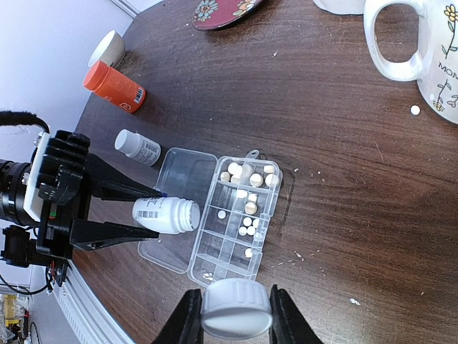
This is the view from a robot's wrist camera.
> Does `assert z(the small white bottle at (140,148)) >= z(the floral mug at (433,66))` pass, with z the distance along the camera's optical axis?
yes
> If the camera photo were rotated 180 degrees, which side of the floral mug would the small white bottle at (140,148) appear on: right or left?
right
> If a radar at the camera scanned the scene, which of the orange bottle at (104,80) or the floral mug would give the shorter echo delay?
the floral mug
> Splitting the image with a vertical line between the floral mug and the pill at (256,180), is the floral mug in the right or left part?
right
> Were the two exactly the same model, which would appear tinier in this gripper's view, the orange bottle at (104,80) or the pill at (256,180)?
the orange bottle
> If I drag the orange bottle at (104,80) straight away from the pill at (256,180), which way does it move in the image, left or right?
left
